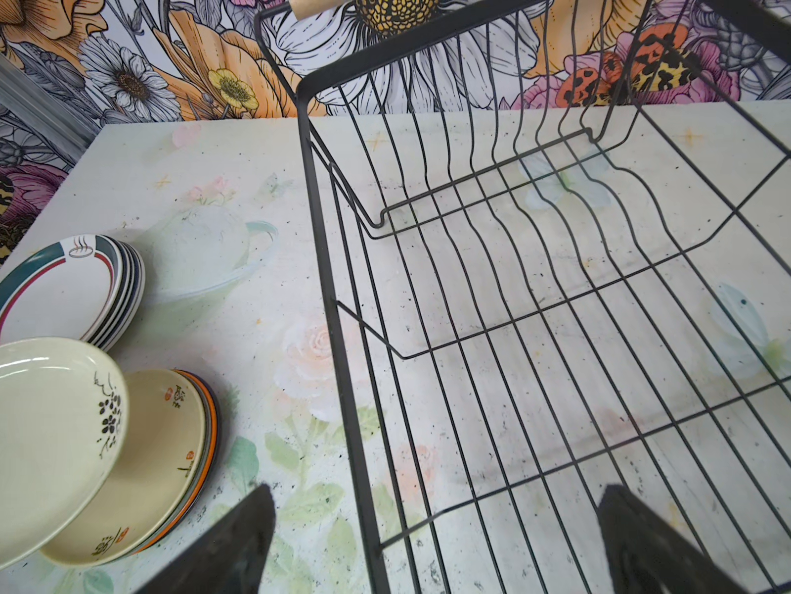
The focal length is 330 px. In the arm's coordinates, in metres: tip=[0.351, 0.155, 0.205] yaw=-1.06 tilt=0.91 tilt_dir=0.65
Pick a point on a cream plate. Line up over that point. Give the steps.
Cream plate: pixel (49, 388)
Going straight down, the gripper lands at: (476, 487)
Offset right in the image: about -0.325 m
Offset up in the image: about 0.068 m
Image right, in the arm's axes = (cos(yaw), sin(yaw)) = (cos(-1.06), sin(-1.06)) = (0.489, -0.872)
Image up, in the arm's axes = (-sin(yaw), cos(yaw)) = (0.872, 0.489)
Move = offset right * image right + offset up * image up = -0.325 * (0.489, -0.872) + 0.068 * (0.872, 0.489) = (-0.100, 0.317) m
Target = tip + move = (0.351, 0.155) + (-0.100, 0.317) = (0.251, 0.472) m
Length of the move = sqrt((-0.100)^2 + 0.317^2) = 0.332 m
Already lined up (within 0.02 m)? 0.332 >= 0.02, so no
